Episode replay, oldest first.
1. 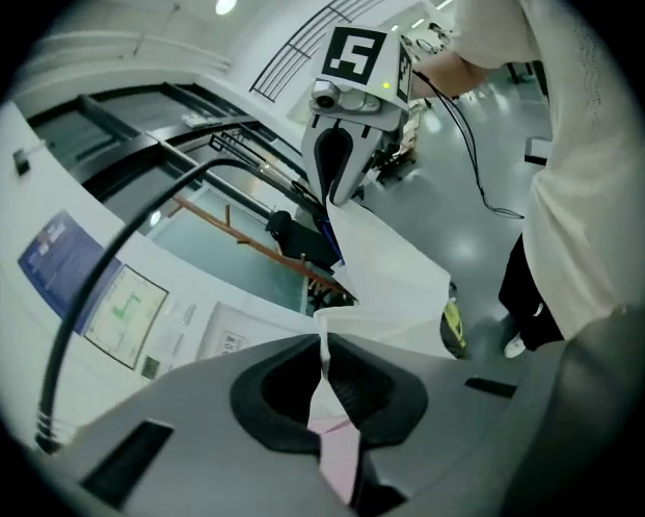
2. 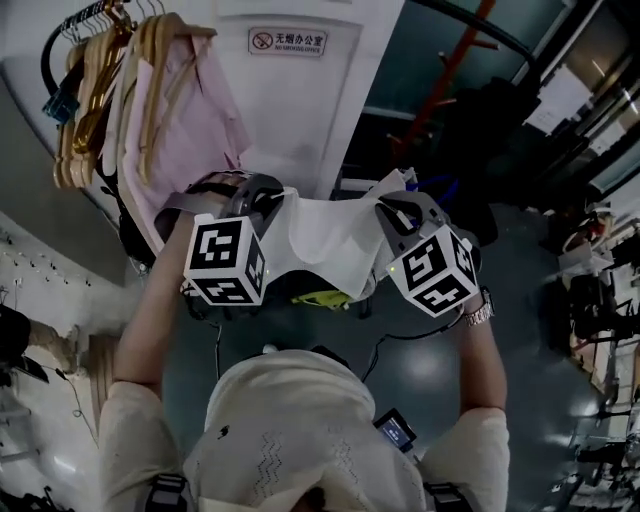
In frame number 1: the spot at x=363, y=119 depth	0.129 m
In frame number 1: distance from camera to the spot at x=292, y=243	1.236 m
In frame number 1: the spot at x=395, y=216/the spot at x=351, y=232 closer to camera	The spot at x=351, y=232
